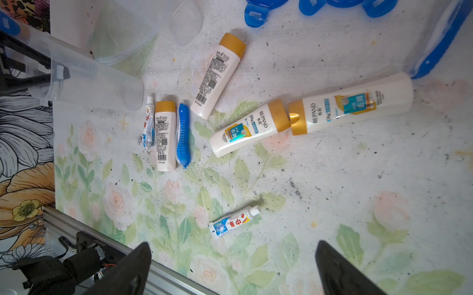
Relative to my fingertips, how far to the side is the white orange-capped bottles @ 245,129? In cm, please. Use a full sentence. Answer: Laterally, the white orange-capped bottles @ 245,129 lies away from the gripper tips by 1.8 cm right.
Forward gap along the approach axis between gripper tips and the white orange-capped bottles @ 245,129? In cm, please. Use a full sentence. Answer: Along the gripper's pointing direction, the white orange-capped bottles @ 245,129 lies ahead of the fingertips by 16.4 cm.
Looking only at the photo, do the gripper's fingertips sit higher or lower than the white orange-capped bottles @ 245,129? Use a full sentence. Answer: The gripper's fingertips are lower in the photo.
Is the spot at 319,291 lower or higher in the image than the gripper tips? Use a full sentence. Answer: The spot at 319,291 is lower in the image.
